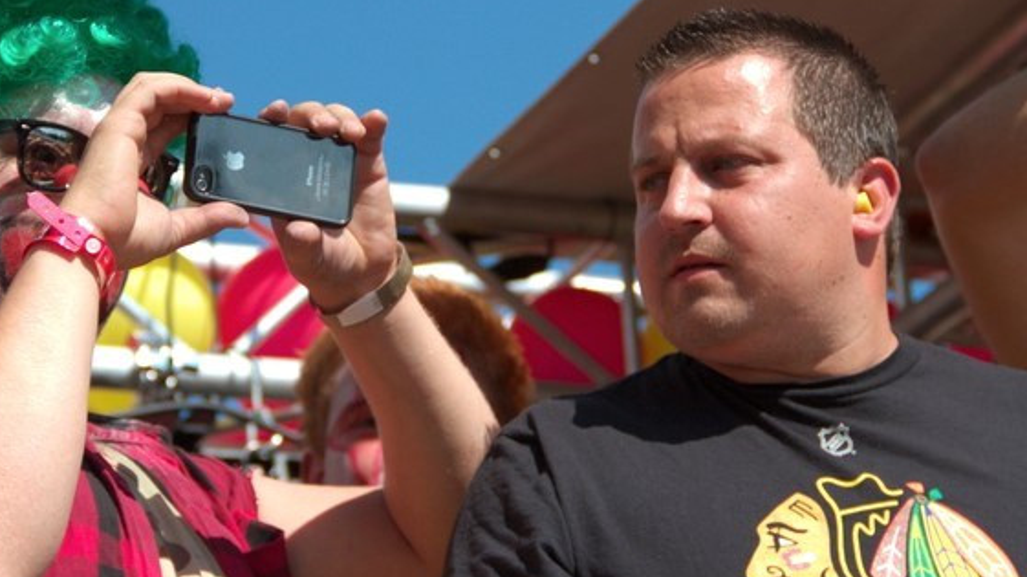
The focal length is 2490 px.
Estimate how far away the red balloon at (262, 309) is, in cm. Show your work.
Edge pixels: (269, 247), (269, 356)
Real size ~ 26.7 cm
Size in the image = 356 - 247 = 109 px
Distance from the camera = focal length * real size / size in the image = 2490 * 26.7 / 109 = 609.9 cm
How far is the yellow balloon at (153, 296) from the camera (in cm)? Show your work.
Edge pixels: (102, 328), (217, 327)
Real size ~ 27.5 cm
Size in the image = sqrt((217 - 102)**2 + (328 - 327)**2) = 115 px
Distance from the camera = focal length * real size / size in the image = 2490 * 27.5 / 115 = 595.4 cm
